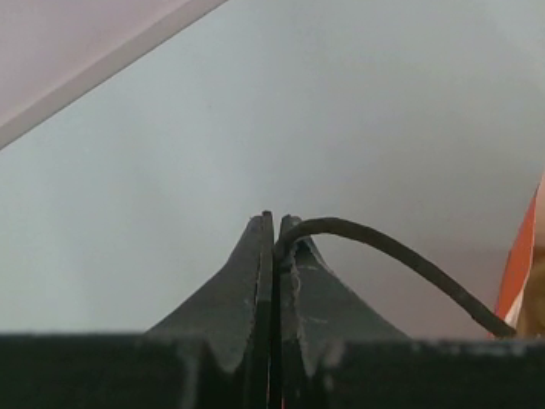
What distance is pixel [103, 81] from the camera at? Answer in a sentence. Its depth is about 555 mm.
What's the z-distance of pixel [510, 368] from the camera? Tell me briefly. 33 mm or so.
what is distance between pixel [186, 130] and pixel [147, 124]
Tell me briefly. Straight line: 39 mm.
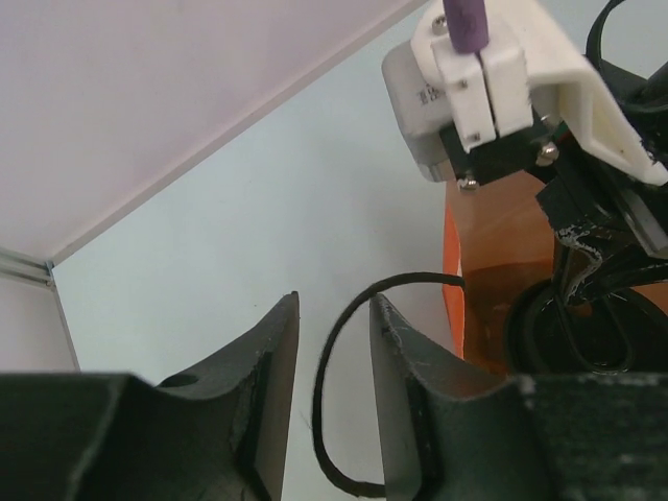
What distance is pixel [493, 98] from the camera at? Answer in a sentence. Its depth is about 96 mm.
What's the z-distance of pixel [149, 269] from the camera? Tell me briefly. 563 mm or so.
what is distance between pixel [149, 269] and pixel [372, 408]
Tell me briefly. Straight line: 354 mm.
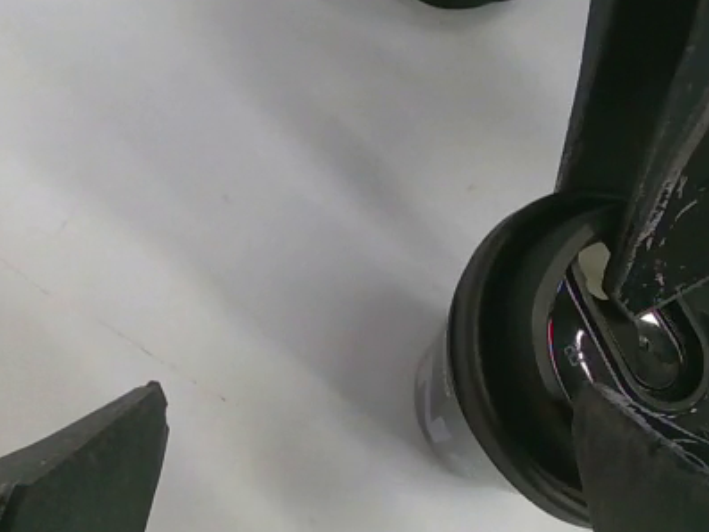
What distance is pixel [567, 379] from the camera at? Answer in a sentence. Its depth is about 165 mm.
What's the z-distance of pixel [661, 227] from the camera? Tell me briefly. 160 mm or so.
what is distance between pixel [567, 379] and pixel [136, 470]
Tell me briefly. Straight line: 99 mm.
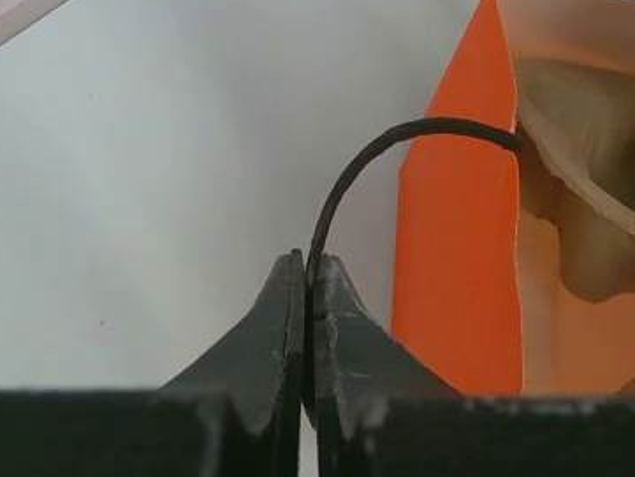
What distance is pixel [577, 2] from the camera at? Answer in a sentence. Its depth is about 222 mm.
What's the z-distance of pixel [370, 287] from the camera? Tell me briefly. 478 mm or so.
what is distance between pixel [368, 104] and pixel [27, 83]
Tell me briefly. Straight line: 269 mm.
